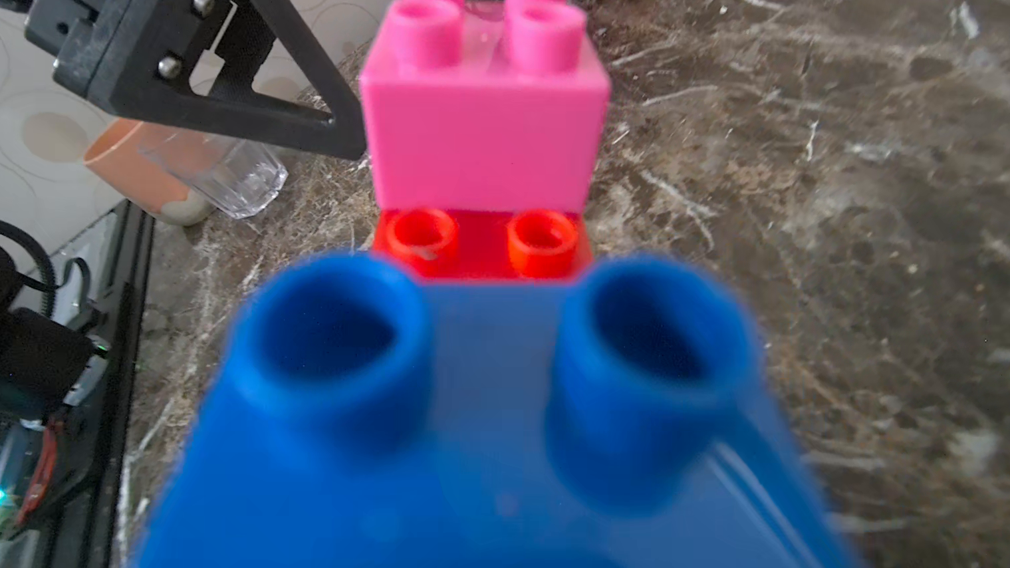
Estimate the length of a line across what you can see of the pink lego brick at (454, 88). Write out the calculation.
Physical size ≈ 3.2 cm
Endpoints: (361, 87), (609, 91)
Size in pixels = √((609 − 361)² + (91 − 87)²) = 248 px
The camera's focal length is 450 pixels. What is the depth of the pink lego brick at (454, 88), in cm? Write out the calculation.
Distance = focal length × physical size ÷ size in pixels = 450 × 3.2 ÷ 248 = 5.8 cm
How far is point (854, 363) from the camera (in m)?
0.16
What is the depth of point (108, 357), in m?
0.35
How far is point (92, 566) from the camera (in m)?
0.25
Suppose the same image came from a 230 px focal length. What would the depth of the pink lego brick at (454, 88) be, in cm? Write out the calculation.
Distance = focal length × physical size ÷ size in pixels = 230 × 3.2 ÷ 248 = 3.0 cm
